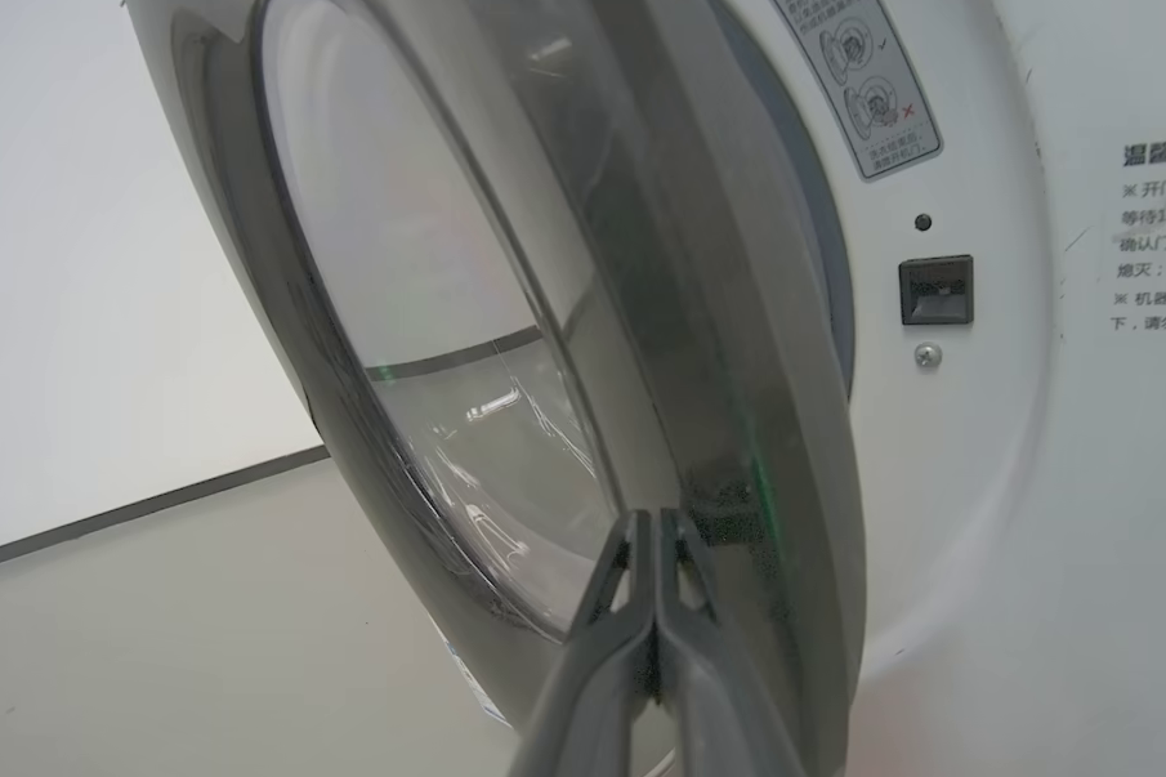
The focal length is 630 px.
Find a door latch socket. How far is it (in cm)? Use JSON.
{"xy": [938, 289], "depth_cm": 19.4}
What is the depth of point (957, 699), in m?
0.245
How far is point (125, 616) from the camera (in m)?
1.023
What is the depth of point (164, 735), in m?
0.803
